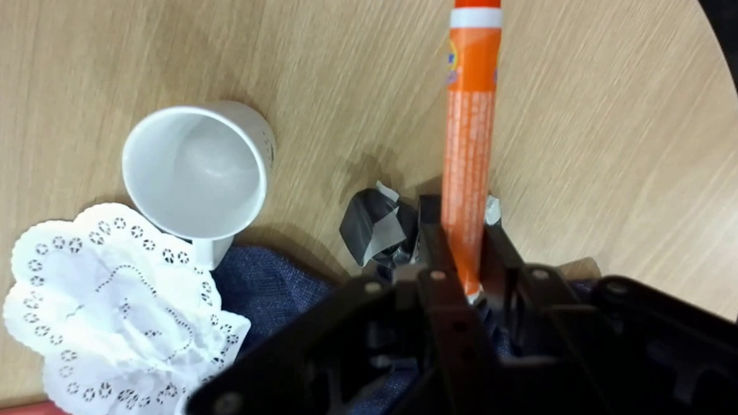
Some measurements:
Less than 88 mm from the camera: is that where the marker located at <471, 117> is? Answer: Nope.
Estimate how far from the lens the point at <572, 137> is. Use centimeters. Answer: 39.4 cm.
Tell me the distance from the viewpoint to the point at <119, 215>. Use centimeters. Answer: 40.3 cm.
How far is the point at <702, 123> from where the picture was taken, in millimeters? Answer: 392 mm.
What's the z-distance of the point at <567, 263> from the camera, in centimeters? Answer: 44.2 cm.
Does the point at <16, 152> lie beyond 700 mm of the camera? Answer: Nope.
